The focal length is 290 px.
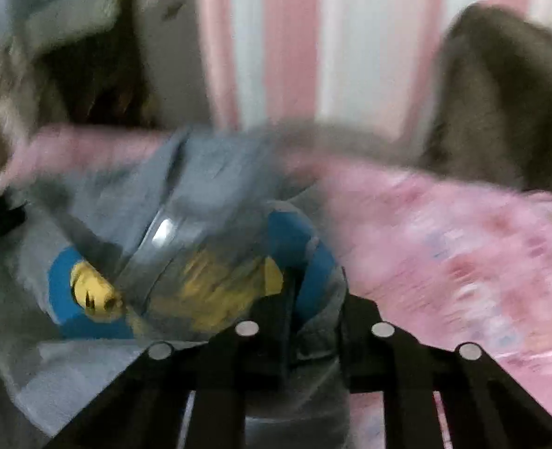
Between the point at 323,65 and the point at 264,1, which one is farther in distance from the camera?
the point at 323,65

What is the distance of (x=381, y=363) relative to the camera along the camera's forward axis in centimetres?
6.9

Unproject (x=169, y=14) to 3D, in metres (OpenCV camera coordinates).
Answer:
(-0.254, -0.445, 0.474)

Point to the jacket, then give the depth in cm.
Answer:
(201, 196), 27.9 cm

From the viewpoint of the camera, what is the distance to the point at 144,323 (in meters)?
0.184

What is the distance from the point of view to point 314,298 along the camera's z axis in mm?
99

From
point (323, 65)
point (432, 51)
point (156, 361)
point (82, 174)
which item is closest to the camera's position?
point (156, 361)

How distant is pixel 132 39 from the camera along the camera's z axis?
403 millimetres

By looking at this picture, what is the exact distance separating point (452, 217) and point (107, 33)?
0.611 metres

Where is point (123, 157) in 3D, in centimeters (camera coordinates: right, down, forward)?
(-21.6, -8.7, 35.2)

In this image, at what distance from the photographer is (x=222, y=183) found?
0.959ft

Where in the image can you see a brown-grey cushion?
(537, 117)

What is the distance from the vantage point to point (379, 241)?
24.3cm

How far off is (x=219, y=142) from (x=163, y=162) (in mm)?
74

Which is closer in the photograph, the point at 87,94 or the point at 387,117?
the point at 87,94

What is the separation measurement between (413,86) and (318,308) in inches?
28.52

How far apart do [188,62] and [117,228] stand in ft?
1.893

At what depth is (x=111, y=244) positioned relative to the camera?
224mm

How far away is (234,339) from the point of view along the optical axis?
0.076 m
